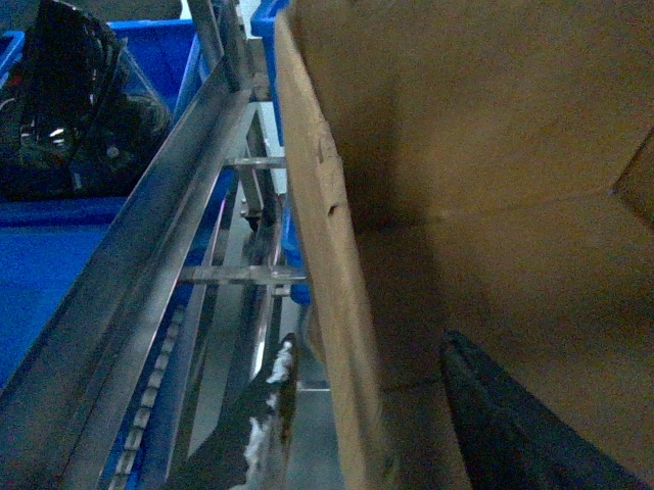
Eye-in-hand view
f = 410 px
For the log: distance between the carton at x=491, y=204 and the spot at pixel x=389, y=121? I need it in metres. ~0.150 m
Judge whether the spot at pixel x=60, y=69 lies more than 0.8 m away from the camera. no
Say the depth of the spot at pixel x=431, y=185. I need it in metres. ~0.353 m
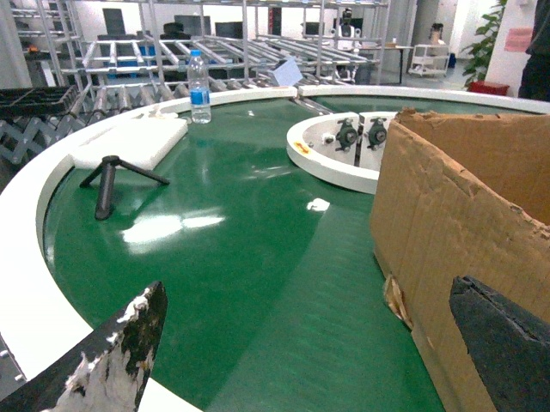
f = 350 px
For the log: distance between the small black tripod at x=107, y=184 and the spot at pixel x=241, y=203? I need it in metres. ~0.237 m
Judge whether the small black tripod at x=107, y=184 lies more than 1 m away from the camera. no
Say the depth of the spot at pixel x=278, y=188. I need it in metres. ~0.701 m
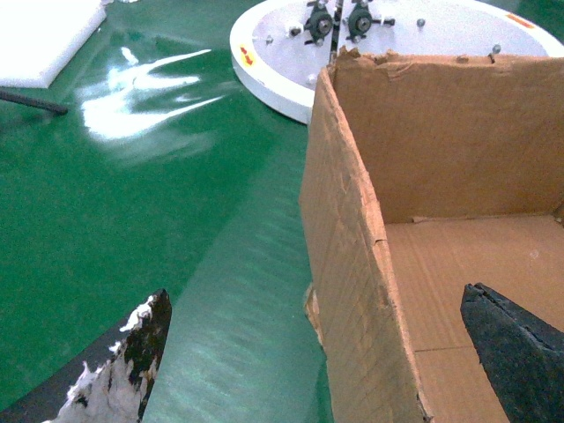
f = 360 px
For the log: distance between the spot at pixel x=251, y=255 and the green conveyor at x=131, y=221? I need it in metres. ~0.151 m
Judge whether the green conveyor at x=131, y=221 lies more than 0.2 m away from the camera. yes
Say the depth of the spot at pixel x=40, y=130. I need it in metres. ~0.520 m
